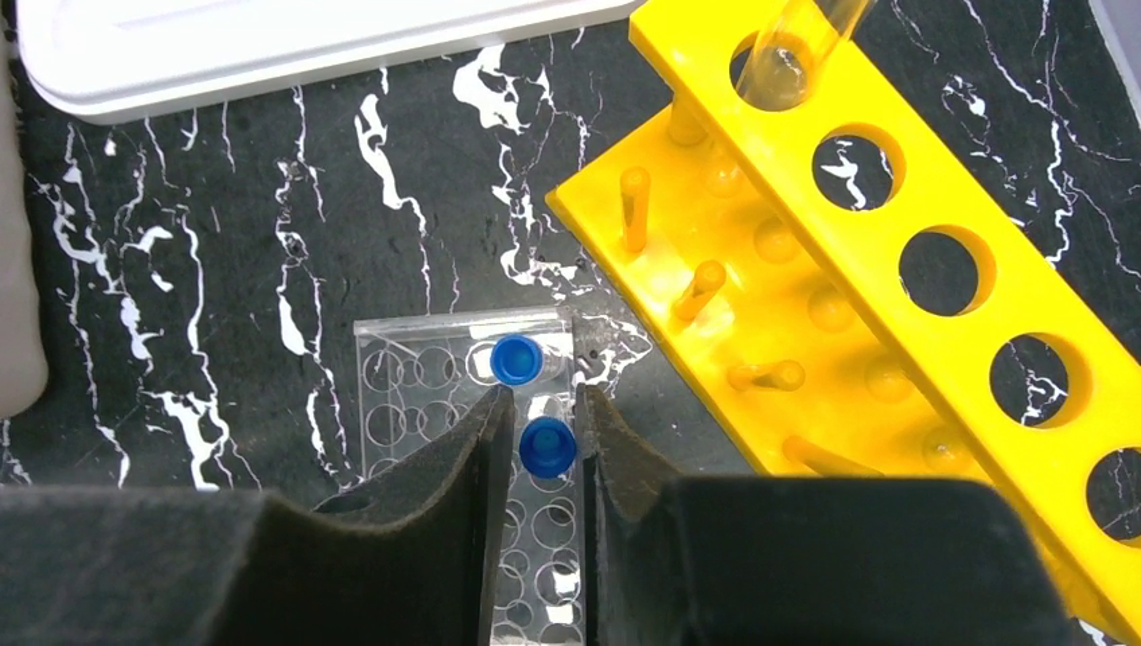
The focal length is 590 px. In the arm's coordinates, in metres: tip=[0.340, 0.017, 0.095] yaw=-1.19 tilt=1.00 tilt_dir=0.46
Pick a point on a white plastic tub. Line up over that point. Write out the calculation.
White plastic tub: pixel (128, 59)
Where the gripper would land: (574, 397)
Offset right in the image ≈ -0.191 m
Offset up in the image ≈ 0.144 m
Image right, in the arm's axes = (cos(yaw), sin(yaw)) = (cos(-1.19), sin(-1.19)) = (0.372, -0.928)
Image up, in the arm's axes = (-sin(yaw), cos(yaw)) = (0.928, 0.372)
Move = offset right * image right + offset up * image up = -0.191 * (0.372, -0.928) + 0.144 * (0.928, 0.372) = (0.063, 0.231) m
Target = tip + move = (0.340, 0.017) + (0.063, 0.231) = (0.403, 0.248) m
Length of the move = sqrt(0.063^2 + 0.231^2) = 0.239 m
Lined up before moving (within 0.02 m)? 0.239 >= 0.02, so no
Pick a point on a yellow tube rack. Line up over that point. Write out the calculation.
Yellow tube rack: pixel (837, 377)
Where the gripper would land: (574, 397)
Offset right in the image ≈ 0.096 m
Offset up in the image ≈ 0.007 m
Image right, in the arm's axes = (cos(yaw), sin(yaw)) = (cos(-1.19), sin(-1.19)) = (0.372, -0.928)
Image up, in the arm's axes = (-sin(yaw), cos(yaw)) = (0.928, 0.372)
Move = offset right * image right + offset up * image up = 0.096 * (0.372, -0.928) + 0.007 * (0.928, 0.372) = (0.042, -0.086) m
Target = tip + move = (0.340, 0.017) + (0.042, -0.086) = (0.382, -0.069) m
Length of the move = sqrt(0.042^2 + (-0.086)^2) = 0.096 m
Lined up before moving (within 0.02 m)? 0.096 >= 0.02, so no
